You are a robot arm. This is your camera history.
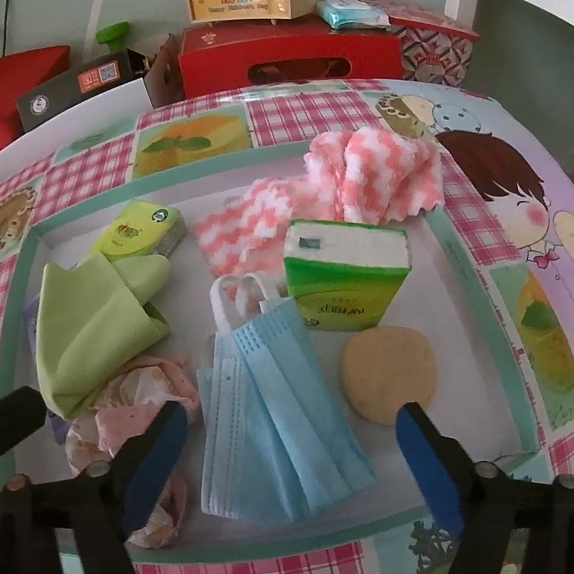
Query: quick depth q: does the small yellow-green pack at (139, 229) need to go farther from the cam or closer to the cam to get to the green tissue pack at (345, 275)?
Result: Closer
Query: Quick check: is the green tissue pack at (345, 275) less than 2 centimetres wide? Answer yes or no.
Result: No
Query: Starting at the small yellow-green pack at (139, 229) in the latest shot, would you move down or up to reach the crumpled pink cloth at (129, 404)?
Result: Down
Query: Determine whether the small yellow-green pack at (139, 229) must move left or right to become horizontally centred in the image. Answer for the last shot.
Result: Right
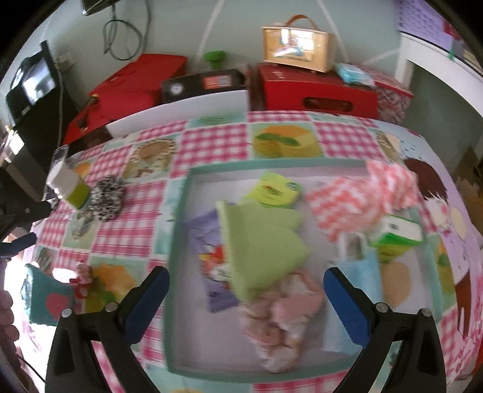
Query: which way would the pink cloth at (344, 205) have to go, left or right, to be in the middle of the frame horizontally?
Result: Left
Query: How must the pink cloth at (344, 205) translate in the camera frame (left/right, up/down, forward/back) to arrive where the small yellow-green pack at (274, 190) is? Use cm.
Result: Left by 7.9 centimetres / up by 1.6 centimetres / forward by 1.2 centimetres
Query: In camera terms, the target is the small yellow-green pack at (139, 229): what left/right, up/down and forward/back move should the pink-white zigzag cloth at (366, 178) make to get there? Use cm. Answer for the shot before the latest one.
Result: Left by 13.4 centimetres / down by 2.1 centimetres / forward by 2.0 centimetres
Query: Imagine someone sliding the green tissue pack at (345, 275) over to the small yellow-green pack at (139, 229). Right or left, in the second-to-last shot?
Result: Left
